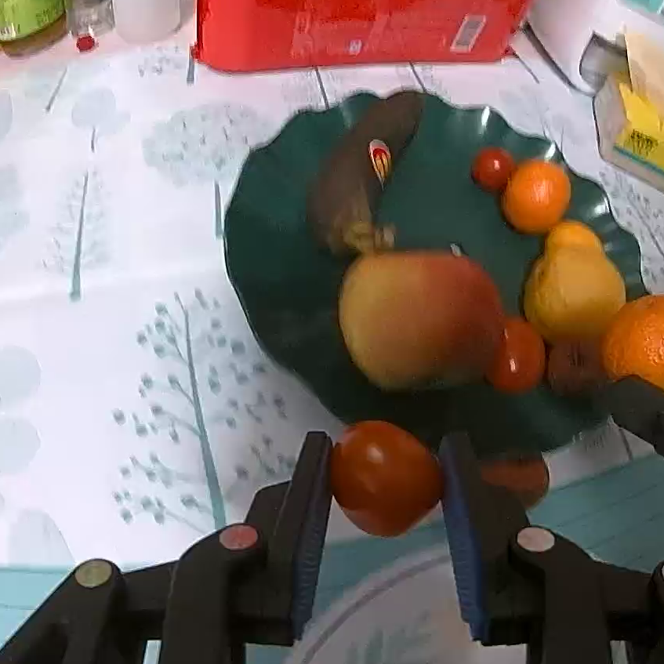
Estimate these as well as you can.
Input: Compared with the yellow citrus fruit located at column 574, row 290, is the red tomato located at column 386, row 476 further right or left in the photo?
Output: Left.
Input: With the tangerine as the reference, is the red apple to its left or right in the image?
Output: Left.
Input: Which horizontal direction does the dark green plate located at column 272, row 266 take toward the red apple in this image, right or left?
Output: Right.
